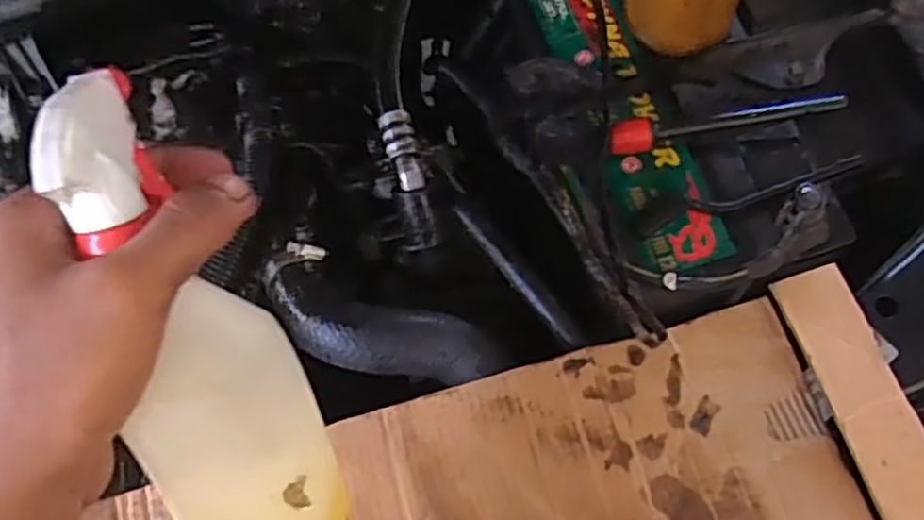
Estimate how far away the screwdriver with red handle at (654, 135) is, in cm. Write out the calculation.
Edges: (608, 136), (845, 107)
Actual size: about 17.1 cm
Size in pixels = sqrt((845 - 608)^2 + (136 - 107)^2) = 239 px
Focal length: about 730 px
Depth = focal length * actual size / size in pixels = 730 * 17.1 / 239 = 52.2 cm
